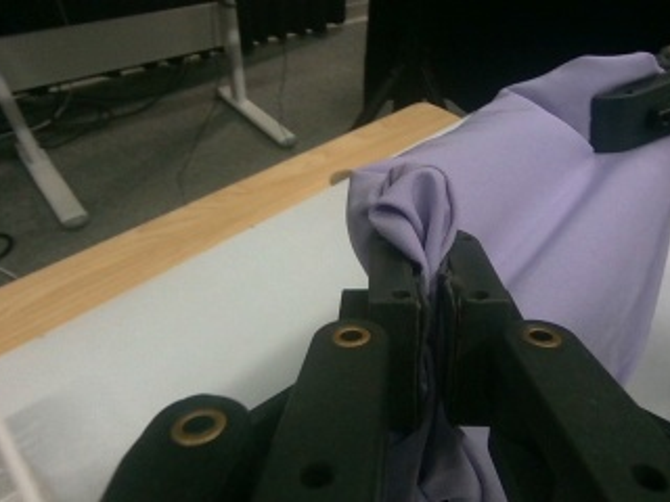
Query: Is it the case that the surface at (x=371, y=411) is closer to the camera than the purple garment at (x=562, y=220)? Reply YES or NO.
Result: YES.
